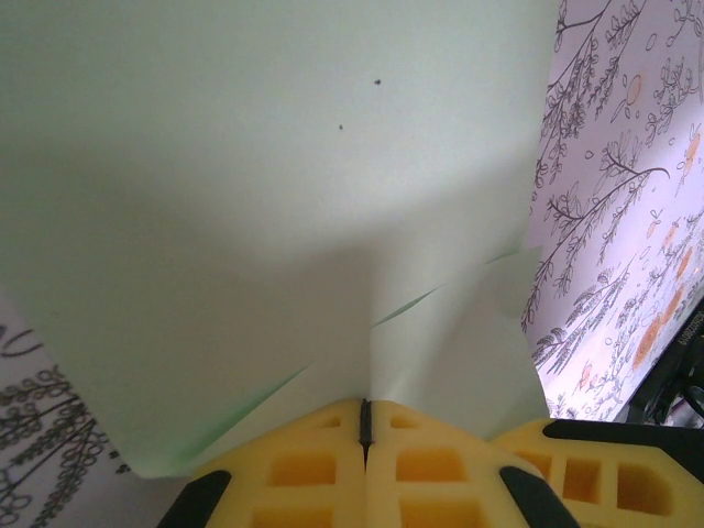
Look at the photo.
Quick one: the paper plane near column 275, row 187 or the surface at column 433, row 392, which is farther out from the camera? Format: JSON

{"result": "surface at column 433, row 392"}

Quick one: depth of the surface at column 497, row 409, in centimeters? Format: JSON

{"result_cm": 12.9}

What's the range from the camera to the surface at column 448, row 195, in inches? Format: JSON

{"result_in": 3.5}

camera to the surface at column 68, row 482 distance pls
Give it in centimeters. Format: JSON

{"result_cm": 5.7}

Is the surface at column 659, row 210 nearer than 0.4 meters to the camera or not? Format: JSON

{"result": true}

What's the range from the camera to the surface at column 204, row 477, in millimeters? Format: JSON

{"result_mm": 62}

